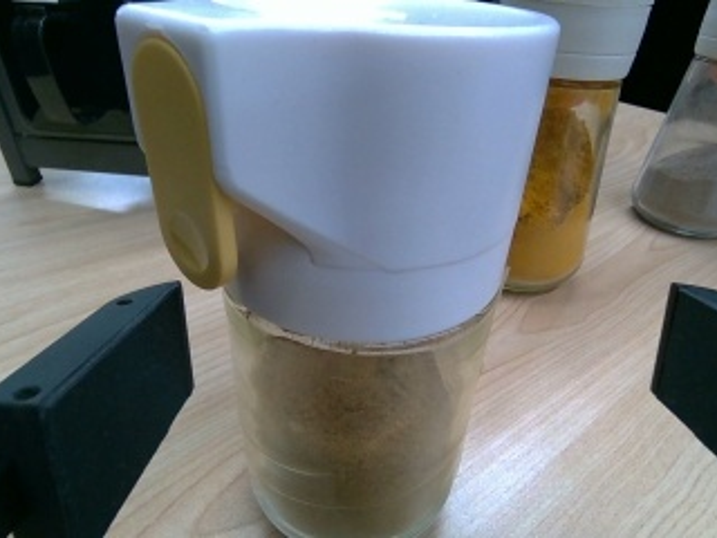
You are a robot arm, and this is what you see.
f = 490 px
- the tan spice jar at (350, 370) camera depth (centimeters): 9
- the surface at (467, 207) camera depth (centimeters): 8
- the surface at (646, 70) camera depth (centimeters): 111
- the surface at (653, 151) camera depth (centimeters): 28
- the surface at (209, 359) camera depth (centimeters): 18
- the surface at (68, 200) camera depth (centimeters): 29
